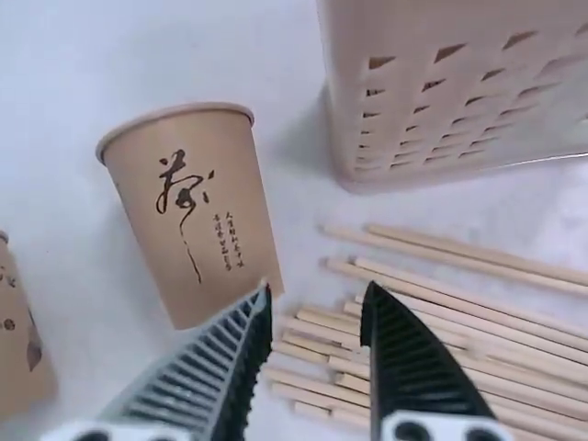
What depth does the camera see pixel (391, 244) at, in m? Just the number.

0.217

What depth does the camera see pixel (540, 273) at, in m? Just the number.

0.205

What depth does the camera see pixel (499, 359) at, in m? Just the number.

0.202

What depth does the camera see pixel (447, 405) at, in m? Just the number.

0.082

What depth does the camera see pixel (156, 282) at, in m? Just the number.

0.177

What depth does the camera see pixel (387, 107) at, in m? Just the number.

0.124

